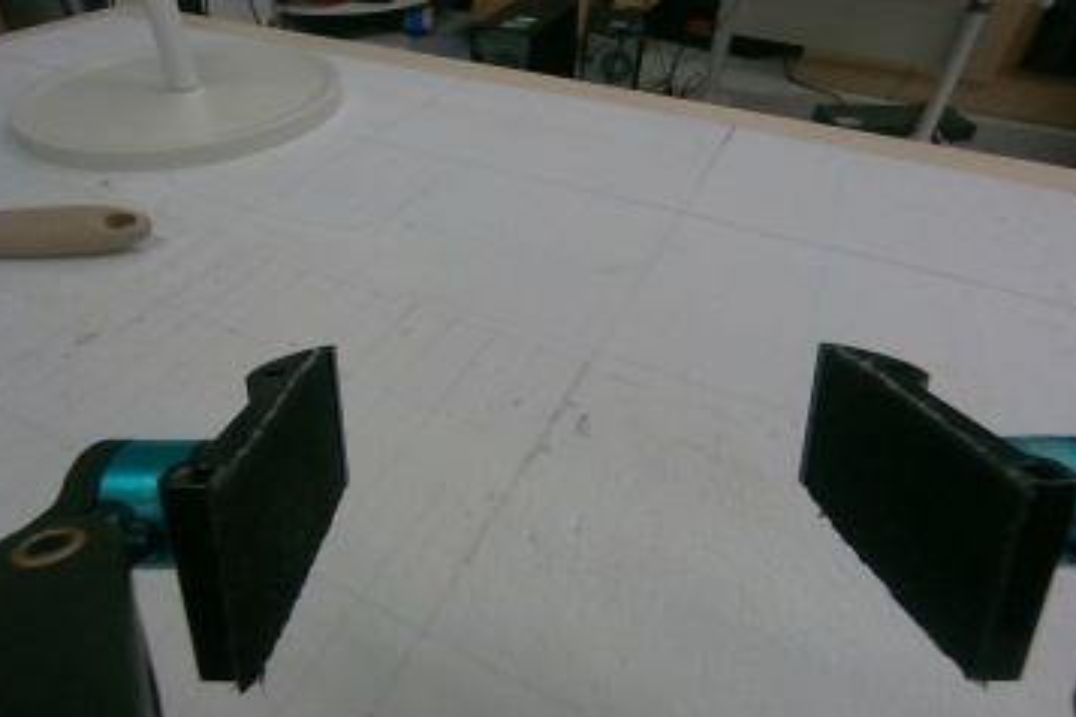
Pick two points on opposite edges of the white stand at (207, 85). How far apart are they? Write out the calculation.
Actual size ≈ 20.5 cm
Endpoints: (40, 85), (339, 85)
Size in pixels = 339 - 40 = 299 px
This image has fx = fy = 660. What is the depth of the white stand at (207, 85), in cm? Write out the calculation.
Distance from the camera = focal length · actual size / size in pixels = 660 · 20.5 / 299 = 45.3 cm
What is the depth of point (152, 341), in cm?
26.0
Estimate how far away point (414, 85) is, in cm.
48.1
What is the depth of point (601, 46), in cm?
169.2
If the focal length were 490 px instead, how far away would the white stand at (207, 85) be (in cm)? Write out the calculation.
Distance from the camera = focal length · actual size / size in pixels = 490 · 20.5 / 299 = 33.6 cm
